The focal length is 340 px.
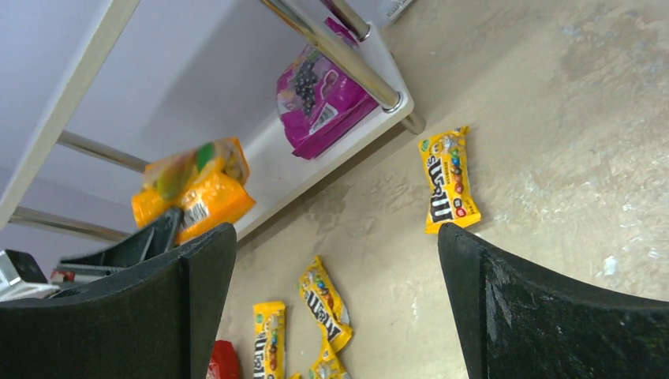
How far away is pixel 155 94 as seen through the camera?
67.9 centimetres

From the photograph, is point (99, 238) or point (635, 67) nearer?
point (635, 67)

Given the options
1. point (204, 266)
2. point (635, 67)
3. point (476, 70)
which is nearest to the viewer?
point (204, 266)

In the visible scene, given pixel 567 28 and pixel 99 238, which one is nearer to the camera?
pixel 567 28

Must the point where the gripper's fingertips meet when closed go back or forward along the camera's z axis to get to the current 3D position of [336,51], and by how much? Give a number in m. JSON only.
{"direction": "forward", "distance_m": 0.195}

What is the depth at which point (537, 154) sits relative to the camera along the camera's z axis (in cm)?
35.0

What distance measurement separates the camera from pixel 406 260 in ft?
1.353

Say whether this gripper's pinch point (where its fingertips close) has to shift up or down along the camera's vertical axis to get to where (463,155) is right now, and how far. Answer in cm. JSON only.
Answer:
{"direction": "up", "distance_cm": 6.1}

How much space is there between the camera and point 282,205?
20.77 inches

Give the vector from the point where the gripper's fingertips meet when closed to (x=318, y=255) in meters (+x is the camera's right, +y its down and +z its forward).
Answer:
(-0.031, 0.072, 0.350)

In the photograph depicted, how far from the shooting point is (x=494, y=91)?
1.339ft

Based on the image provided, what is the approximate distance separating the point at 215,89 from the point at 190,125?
115 millimetres

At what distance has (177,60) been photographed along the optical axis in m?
0.631

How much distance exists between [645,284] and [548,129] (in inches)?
6.49

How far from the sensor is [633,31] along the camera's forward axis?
1.076 feet

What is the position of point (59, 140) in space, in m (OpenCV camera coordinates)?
(-0.461, -0.089, 0.554)

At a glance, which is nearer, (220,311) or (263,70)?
(220,311)

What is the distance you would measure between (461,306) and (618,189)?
268 millimetres

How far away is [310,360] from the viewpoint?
460 millimetres

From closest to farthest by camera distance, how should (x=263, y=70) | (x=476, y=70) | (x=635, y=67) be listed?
(x=635, y=67) < (x=476, y=70) < (x=263, y=70)

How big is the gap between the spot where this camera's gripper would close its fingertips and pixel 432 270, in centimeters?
26.9

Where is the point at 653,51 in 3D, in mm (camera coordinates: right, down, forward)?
(287, -132, 312)

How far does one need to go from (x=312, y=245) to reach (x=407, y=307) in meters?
0.193

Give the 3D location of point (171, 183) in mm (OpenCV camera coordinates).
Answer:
(-200, -14, 403)

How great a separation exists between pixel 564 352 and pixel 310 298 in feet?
1.394

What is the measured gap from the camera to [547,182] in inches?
13.23

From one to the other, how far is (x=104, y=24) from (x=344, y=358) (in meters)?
0.422
